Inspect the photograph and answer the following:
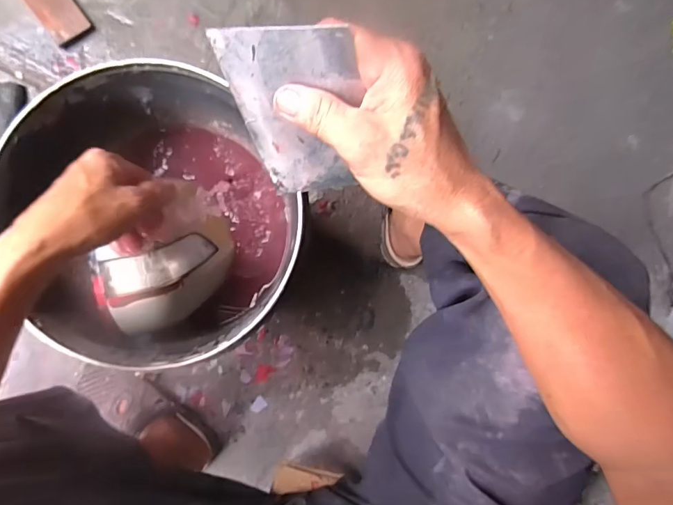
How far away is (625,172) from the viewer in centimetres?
94.7

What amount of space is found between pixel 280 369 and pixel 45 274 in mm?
517

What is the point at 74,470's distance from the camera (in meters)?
0.386

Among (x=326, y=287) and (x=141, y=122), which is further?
(x=326, y=287)

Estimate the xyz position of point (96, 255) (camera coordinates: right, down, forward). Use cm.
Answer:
(-24.2, 0.3, 40.8)

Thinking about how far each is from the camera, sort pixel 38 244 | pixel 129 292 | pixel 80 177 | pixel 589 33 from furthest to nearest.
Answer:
pixel 589 33, pixel 129 292, pixel 80 177, pixel 38 244

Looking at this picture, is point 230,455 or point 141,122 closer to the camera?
point 141,122

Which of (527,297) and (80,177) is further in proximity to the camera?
(80,177)

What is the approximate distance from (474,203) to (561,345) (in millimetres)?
107

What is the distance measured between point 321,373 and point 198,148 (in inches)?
17.83

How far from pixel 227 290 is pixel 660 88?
1.066 metres

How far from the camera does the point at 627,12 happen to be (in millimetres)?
954

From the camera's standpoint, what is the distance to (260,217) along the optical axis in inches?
22.71

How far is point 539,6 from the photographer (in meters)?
0.923

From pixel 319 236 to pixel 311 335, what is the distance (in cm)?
18.5

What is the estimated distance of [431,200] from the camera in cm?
23.5

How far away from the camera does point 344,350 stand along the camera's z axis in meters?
0.774

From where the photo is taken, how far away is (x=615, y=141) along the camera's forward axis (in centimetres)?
97.0

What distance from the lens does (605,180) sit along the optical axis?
0.975 m

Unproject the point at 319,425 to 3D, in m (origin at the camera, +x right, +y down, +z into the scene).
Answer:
(-0.033, 0.316, 0.758)

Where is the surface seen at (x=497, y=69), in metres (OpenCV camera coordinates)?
(0.347, -0.395, 0.894)

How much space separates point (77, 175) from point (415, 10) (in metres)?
0.795

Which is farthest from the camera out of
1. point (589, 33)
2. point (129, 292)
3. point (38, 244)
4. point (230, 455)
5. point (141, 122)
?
point (589, 33)
